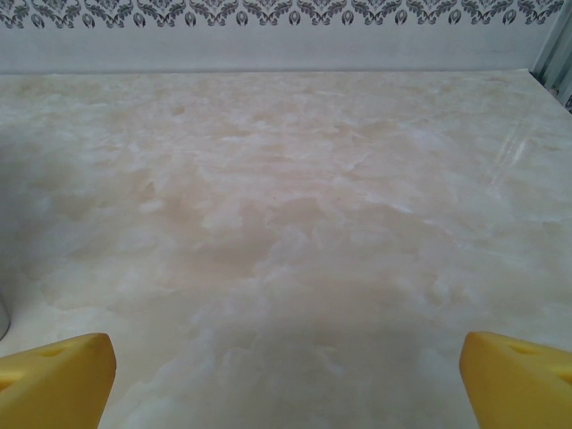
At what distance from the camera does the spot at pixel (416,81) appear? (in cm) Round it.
around 37 cm
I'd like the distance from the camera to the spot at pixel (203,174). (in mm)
around 273 mm
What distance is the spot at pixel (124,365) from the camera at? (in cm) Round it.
around 17 cm
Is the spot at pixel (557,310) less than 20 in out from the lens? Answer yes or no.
yes
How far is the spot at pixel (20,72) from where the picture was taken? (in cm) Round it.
around 44 cm
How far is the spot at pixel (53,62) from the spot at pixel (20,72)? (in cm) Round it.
around 5 cm
